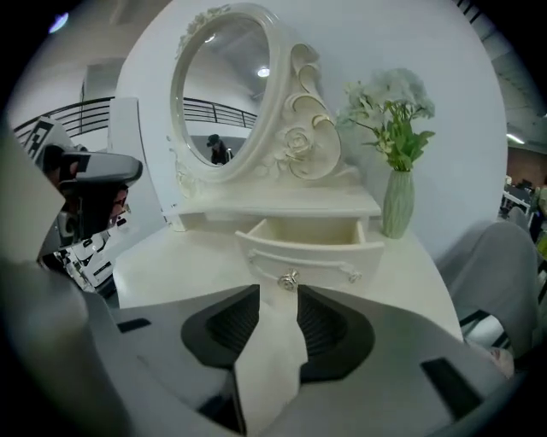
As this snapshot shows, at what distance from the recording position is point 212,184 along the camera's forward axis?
1.383 ft

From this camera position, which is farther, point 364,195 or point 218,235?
point 218,235

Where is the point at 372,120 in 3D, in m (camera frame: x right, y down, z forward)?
(0.138, -0.142, 0.131)

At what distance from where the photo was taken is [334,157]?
22.9 cm

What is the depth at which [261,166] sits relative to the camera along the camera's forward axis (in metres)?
0.315

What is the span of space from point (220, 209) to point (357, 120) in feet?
1.055

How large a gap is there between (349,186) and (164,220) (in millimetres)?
1351

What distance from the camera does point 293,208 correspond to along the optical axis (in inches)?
7.03

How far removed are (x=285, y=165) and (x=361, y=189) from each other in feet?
0.559

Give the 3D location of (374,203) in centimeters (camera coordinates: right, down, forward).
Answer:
(13.7, -2.2, 15.2)

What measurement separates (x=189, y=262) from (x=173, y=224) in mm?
315

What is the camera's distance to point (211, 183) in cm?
41.6

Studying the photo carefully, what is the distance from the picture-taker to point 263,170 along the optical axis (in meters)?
0.317

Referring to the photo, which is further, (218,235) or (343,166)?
(218,235)

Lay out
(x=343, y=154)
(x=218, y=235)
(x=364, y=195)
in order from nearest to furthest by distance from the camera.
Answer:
(x=364, y=195) < (x=343, y=154) < (x=218, y=235)

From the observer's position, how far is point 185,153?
420 millimetres

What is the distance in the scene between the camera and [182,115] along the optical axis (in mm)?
383
